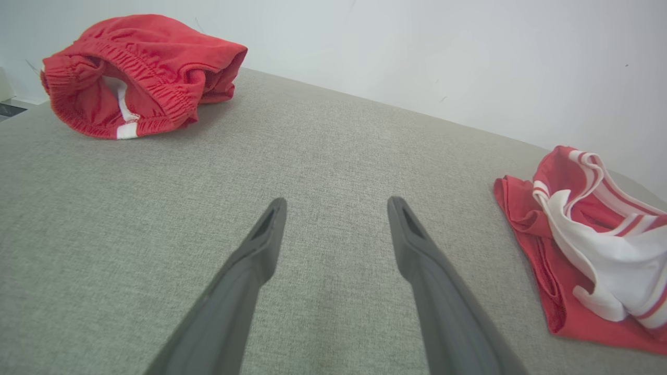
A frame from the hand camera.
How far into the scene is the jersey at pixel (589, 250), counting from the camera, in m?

0.181 metres

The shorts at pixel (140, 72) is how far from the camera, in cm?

18.9 centimetres

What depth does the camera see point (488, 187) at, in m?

0.281 metres

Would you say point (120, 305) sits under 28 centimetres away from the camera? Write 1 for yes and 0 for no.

1

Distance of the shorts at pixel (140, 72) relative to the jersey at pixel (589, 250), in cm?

37.0 centimetres

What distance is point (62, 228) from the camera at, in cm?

15.5 centimetres

